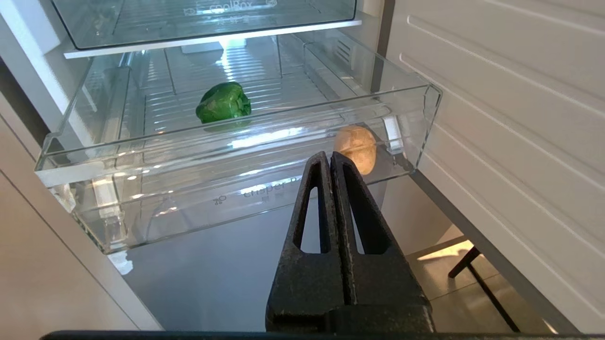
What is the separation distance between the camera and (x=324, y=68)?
0.691 meters

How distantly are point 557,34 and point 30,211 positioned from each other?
0.811 m

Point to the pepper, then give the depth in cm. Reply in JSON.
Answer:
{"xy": [223, 103], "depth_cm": 50.7}

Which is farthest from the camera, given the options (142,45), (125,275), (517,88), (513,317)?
(513,317)

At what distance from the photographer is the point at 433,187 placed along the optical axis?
1.578ft

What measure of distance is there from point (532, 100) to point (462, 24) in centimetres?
12.4

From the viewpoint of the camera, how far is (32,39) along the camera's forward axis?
40.2 cm

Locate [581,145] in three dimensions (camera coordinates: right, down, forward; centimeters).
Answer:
(25.7, -2.3, 27.8)

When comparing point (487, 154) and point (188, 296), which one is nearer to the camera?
point (487, 154)

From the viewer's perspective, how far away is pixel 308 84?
0.704m

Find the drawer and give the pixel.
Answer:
(246, 189)

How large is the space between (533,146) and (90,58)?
60.1 centimetres

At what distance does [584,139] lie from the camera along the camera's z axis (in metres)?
0.274

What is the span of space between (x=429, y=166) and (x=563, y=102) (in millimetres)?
209

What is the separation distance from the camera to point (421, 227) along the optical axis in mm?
1106

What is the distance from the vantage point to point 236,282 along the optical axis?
781mm

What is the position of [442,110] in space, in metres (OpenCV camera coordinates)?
(0.197, -0.084, 0.425)

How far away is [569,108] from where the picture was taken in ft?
0.913

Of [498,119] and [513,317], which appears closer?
[498,119]
